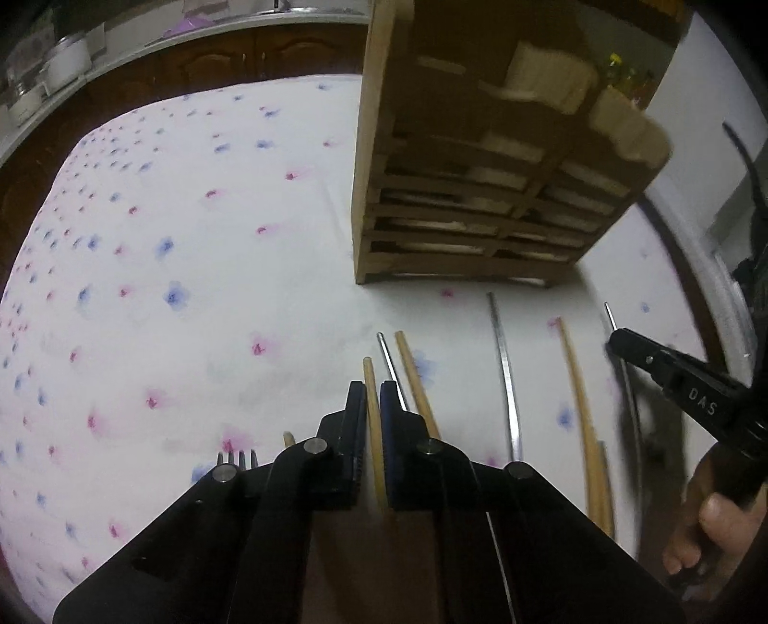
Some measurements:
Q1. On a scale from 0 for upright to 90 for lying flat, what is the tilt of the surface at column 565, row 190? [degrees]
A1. 0 deg.

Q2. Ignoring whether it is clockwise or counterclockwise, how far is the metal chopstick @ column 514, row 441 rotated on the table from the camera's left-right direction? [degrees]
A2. 86 deg.

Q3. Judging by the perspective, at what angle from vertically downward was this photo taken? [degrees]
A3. 29 deg.

